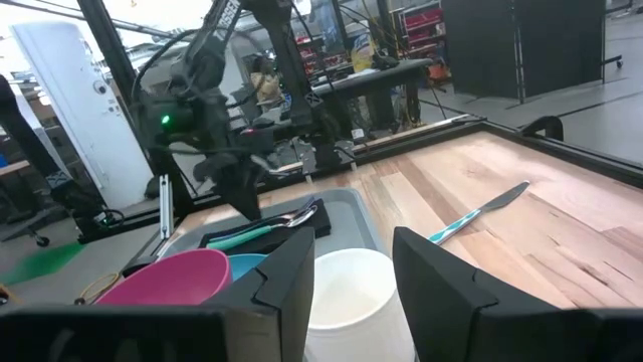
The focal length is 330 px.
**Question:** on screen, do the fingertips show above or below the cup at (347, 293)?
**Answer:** above

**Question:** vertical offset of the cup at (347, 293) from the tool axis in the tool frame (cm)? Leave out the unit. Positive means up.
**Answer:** -10.3

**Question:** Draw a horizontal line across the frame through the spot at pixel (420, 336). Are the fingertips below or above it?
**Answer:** above

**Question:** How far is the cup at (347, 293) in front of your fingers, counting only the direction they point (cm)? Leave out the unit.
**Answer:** 9.7

